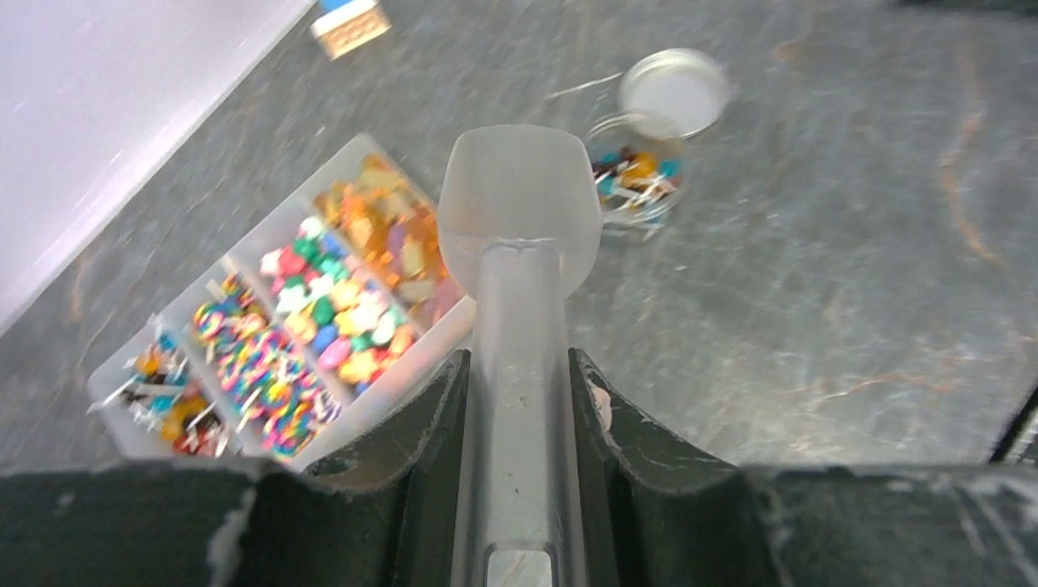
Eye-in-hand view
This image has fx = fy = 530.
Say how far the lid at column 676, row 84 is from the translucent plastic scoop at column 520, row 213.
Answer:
Roughly 34.3 cm.
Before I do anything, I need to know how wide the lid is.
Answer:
I'd say 8.5 cm.
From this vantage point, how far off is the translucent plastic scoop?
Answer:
Depth: 16.8 cm.
